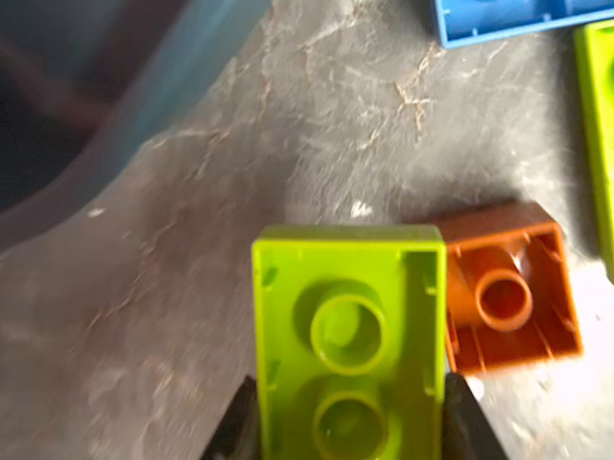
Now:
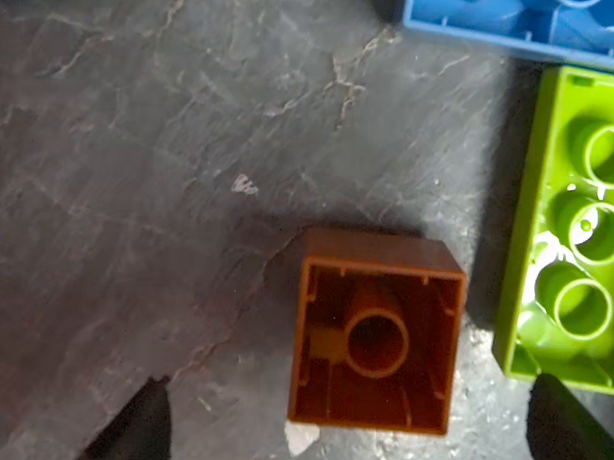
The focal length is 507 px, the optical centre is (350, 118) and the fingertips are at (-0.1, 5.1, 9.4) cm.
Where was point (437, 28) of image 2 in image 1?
[471, 40]
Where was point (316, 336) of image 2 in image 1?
[454, 308]
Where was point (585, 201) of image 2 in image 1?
out of view
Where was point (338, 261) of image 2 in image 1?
[452, 244]
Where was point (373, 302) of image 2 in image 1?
[490, 267]
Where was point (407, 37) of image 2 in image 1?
[450, 50]
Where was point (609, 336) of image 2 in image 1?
out of view
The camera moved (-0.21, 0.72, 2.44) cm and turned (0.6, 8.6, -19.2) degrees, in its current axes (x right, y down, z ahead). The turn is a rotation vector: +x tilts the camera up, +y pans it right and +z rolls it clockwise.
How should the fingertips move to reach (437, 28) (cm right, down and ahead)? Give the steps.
Match in image 1: (471, 40)
Lens distortion: small
Corrected for the turn = (471, 40) rotated by (-0.6, -8.6, 19.2) degrees = (411, 78)
Disparity in y = 78 - 28 = 50 px
Pixels from centre = 78 - 118 = -40 px
Depth = (focal length · move down - pixels from centre · move ahead) / disparity = (507 · 0.72 - (-40) · 2.44) / 50 = (365.04 - (-97.6)) / 50 = 462.64 / 50 = 9.3 cm
Right of the camera = (x - centre x) · depth / focal length = (437 - 350) · 9.3 / 507 = 1.6 cm
Down from the camera = (y - centre y) · depth / focal length = (28 - 118) · 9.3 / 507 = -1.7 cm
From the fingertips = (right, down, depth) - fingertips = (1.6, -1.7, 9.3) - (-0.1, 5.1, 9.4) = (1.7, -6.8, -0.1) cm
Between the fingers? no
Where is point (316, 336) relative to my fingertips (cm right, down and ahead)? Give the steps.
Match in image 1: (454, 308)
Lens distortion: small
Corrected for the turn = (454, 308) rotated by (-0.6, -8.6, 19.2) degrees = (310, 323)
Disparity in y = 323 - 336 = -13 px
Pixels from centre = 323 - 118 = 205 px
Depth = (focal length · move down - pixels from centre · move ahead) / disparity = (507 · 0.72 - 205 · 2.44) / (-13) = (365.04 - 500.2) / (-13) = -135.16 / (-13) = 10.4 cm
Right of the camera ≈ -0.7 cm
Down from the camera ≈ 4.2 cm
From the fingertips = (right, down, depth) - fingertips = (-0.7, 4.2, 10.4) - (-0.1, 5.1, 9.4) = (-0.6, -0.9, 1.0) cm
Between the fingers? maybe
